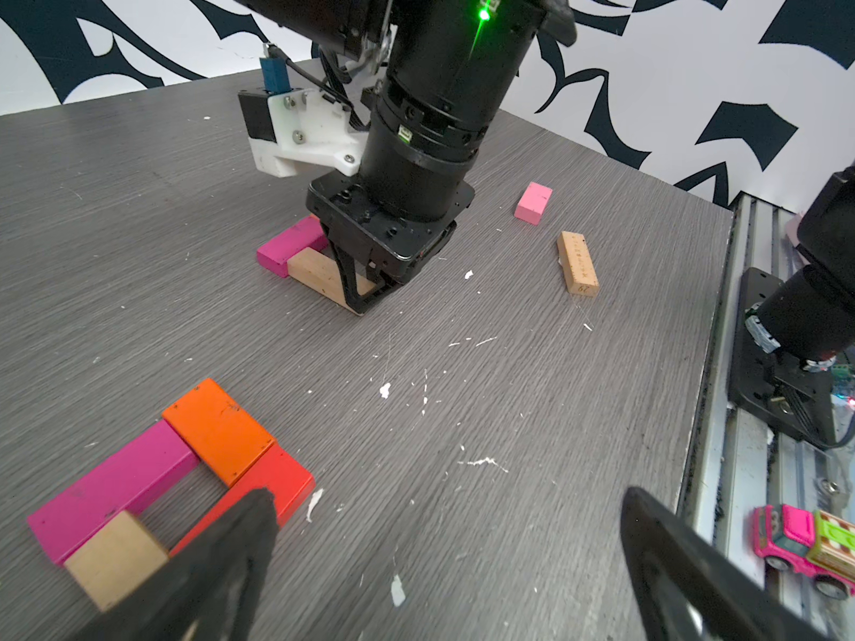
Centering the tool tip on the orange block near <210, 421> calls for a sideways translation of 5.1 inches to the left.
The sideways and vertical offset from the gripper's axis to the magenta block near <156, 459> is 5.8 inches to the left and 2.4 inches down.
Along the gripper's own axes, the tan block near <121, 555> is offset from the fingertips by 5.6 inches to the left, 3.0 inches down and 1.3 inches forward.
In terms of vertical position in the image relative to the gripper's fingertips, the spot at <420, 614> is further down.
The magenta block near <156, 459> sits 6.9 inches from the gripper's fingertips.
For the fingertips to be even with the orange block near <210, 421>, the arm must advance 3.6 inches.
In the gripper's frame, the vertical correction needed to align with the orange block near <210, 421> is 2.2 inches down.
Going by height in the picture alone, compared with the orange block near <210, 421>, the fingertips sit lower.
